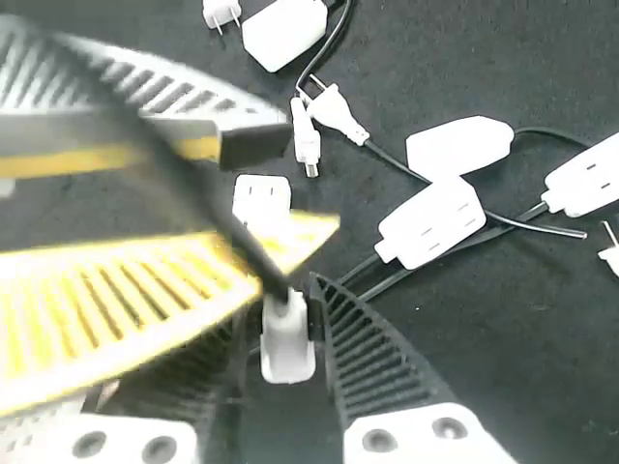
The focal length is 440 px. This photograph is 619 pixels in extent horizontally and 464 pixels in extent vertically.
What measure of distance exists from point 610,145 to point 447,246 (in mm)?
102

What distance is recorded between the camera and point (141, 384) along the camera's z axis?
8.5 centimetres

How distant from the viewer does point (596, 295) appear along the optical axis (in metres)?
0.232

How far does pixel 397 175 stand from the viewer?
25.7 cm

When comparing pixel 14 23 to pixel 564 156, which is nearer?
pixel 14 23

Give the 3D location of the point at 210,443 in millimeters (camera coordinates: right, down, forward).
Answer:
(-16, 37, 76)

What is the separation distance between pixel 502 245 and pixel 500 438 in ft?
0.323

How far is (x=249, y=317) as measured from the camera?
0.112 meters

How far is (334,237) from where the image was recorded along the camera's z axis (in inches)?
9.84

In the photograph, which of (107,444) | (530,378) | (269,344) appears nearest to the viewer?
(107,444)

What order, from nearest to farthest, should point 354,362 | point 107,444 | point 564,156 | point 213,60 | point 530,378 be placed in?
point 107,444 < point 354,362 < point 530,378 < point 564,156 < point 213,60

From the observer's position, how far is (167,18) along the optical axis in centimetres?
29.7

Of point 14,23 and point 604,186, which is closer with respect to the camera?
point 14,23

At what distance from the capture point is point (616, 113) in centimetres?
25.9

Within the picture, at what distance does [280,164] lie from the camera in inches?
10.38

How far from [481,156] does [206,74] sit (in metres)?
0.175

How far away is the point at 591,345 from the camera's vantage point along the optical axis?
226 millimetres

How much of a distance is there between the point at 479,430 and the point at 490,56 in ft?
0.848

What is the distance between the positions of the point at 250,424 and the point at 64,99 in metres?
0.196

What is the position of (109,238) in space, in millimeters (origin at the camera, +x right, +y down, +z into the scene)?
(-113, 8, 257)

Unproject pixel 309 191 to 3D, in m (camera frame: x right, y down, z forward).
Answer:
(0.003, -0.020, 0.258)

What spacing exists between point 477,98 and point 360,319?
0.686ft
